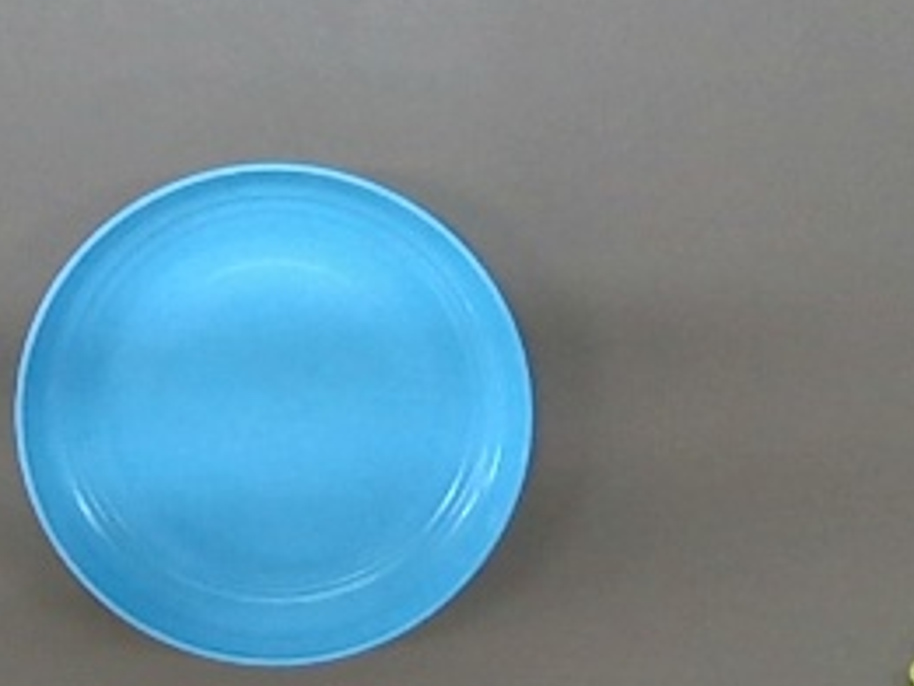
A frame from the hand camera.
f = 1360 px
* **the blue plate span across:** 0.20 meters.
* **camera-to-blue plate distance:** 0.54 meters.
